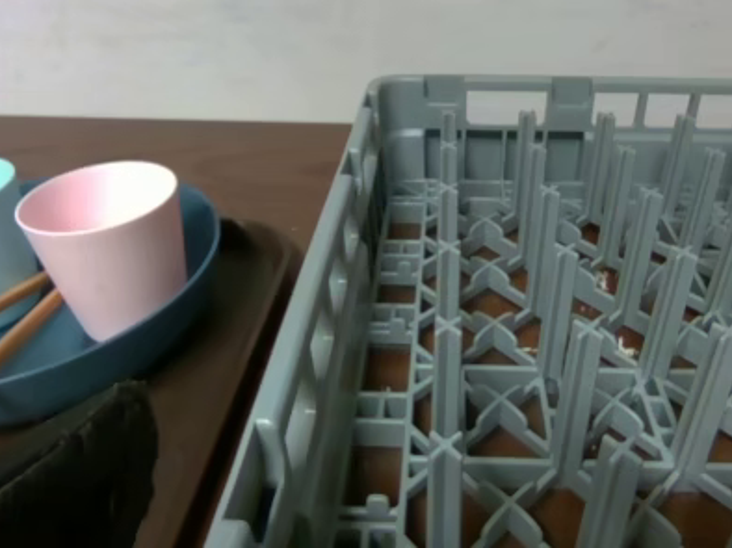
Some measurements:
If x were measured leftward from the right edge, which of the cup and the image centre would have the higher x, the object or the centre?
the object

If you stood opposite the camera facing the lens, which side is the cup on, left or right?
right

